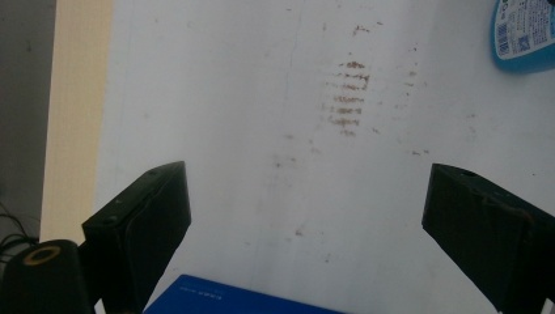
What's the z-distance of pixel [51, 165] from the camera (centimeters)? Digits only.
35.6
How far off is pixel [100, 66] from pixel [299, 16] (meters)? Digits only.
0.236
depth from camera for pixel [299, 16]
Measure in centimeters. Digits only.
27.9
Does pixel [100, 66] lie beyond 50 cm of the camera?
No
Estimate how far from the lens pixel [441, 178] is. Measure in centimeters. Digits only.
8.2
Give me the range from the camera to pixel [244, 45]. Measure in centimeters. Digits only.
28.9
